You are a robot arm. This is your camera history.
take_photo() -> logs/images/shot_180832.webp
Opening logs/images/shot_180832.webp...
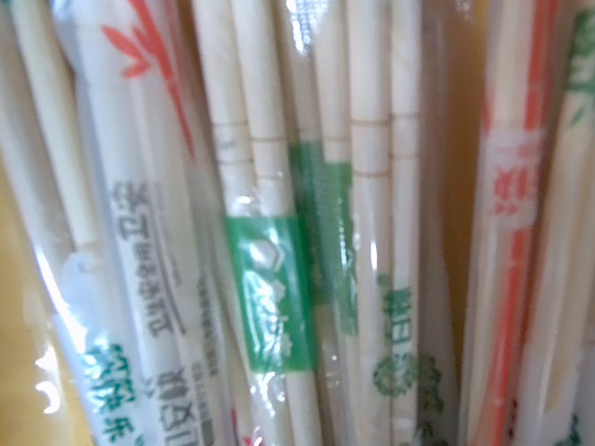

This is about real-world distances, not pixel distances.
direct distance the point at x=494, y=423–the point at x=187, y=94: 3 inches
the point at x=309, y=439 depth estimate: 3 inches
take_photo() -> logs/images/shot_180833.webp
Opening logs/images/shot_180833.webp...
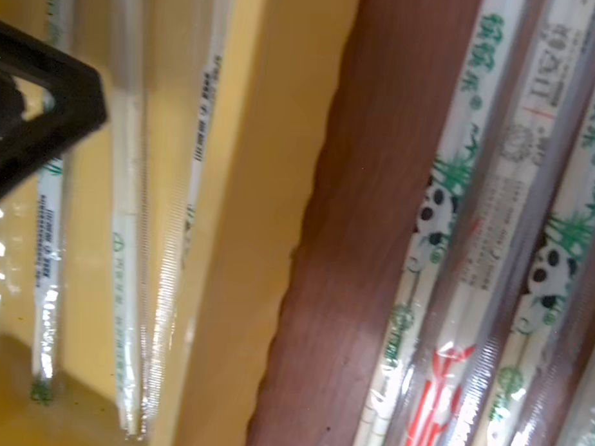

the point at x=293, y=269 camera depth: 6 inches
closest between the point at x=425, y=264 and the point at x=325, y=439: the point at x=425, y=264
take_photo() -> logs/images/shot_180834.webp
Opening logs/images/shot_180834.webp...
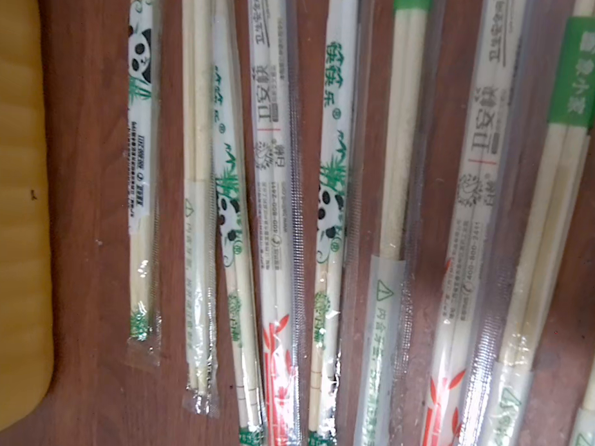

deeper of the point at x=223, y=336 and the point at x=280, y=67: the point at x=223, y=336
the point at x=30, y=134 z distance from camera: 9 inches
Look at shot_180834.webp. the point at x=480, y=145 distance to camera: 5 inches
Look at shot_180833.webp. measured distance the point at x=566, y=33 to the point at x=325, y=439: 6 inches
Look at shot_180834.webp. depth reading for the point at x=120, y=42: 8 inches
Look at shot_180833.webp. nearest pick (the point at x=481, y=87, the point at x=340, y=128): the point at x=481, y=87
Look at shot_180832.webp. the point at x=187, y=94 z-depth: 3 inches
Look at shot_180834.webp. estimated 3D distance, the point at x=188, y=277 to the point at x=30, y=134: 4 inches
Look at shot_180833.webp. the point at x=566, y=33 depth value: 4 inches
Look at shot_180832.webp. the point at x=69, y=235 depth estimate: 3 inches
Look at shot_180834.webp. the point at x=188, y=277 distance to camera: 7 inches
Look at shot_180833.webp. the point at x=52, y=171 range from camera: 8 inches
